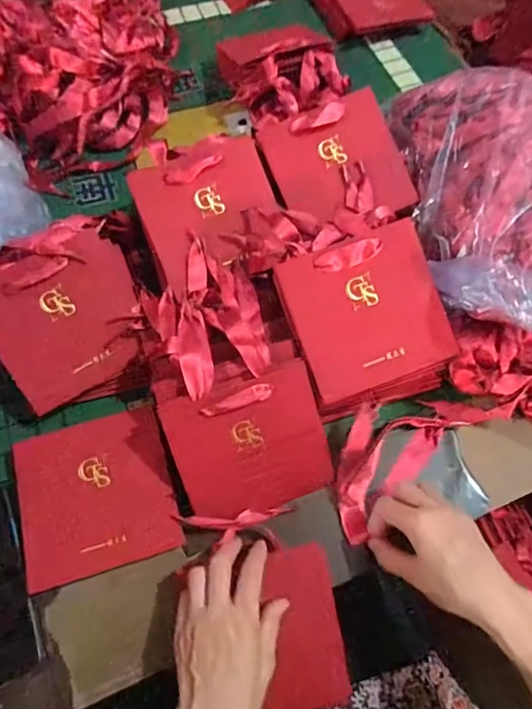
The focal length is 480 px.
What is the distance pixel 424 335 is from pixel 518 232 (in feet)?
0.46

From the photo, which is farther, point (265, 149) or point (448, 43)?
point (448, 43)

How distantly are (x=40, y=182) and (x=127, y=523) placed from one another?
445mm

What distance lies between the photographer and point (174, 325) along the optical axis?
451 millimetres

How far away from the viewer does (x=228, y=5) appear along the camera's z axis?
31.14 inches

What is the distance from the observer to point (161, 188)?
485 mm

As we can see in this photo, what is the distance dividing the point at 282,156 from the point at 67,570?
0.47 metres

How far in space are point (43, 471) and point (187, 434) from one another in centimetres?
14.5

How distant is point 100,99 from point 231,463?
49.0cm

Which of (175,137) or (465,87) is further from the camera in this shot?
(175,137)

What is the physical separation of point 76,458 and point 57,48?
50.0 cm

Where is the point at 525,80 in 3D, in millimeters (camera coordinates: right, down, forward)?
(278, -293, 509)

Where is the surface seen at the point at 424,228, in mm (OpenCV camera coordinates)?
(172, -137, 516)

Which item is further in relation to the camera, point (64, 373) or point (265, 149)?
point (265, 149)

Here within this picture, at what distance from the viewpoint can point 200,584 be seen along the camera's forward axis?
39.4 centimetres

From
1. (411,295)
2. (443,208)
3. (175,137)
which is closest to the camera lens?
(411,295)

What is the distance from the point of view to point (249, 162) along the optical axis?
1.672ft

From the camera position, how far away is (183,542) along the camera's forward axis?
1.465 feet

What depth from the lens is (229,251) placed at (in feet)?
1.65

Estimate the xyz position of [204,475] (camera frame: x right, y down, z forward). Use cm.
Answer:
(-5.6, 11.2, 43.8)

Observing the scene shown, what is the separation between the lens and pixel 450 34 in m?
0.79

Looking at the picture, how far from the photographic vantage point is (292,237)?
464 millimetres

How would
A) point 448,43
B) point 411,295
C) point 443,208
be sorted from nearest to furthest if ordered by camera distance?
point 411,295 → point 443,208 → point 448,43
